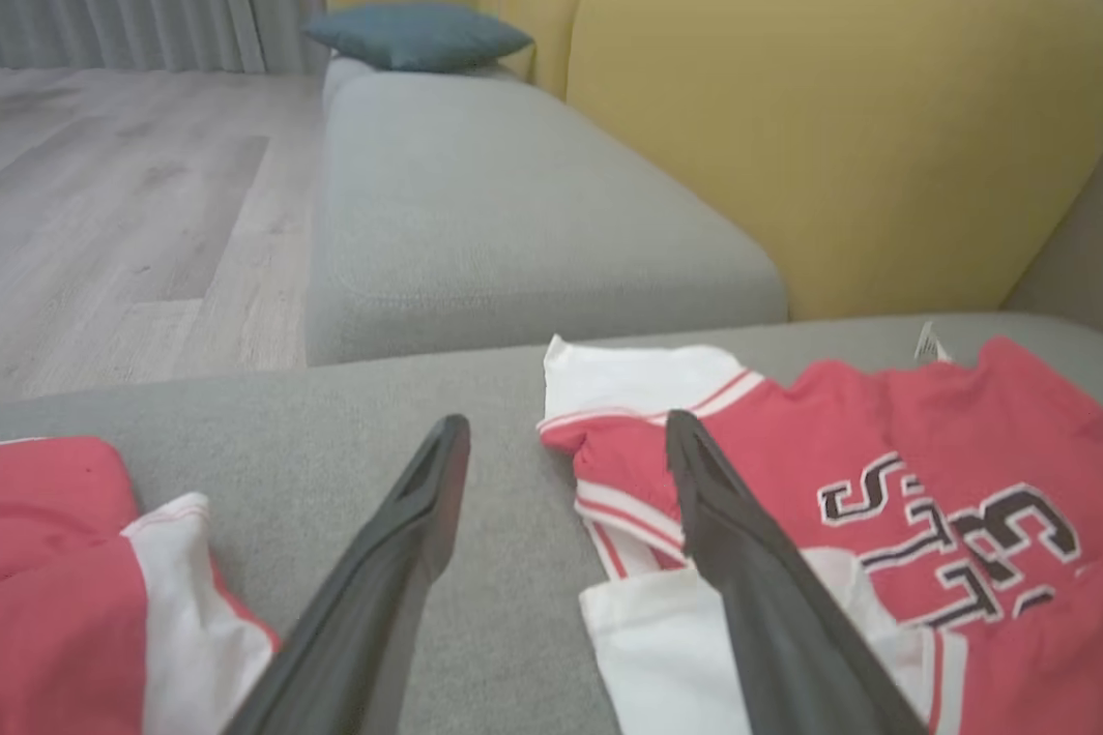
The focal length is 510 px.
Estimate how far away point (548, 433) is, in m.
0.257
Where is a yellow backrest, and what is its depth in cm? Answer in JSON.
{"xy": [883, 120], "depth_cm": 53.8}
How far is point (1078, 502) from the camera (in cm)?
26.4
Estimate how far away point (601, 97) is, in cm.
117.5
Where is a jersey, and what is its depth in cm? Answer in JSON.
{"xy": [953, 469], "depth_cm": 28.0}
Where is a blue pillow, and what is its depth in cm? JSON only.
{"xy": [414, 37], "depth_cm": 128.6}
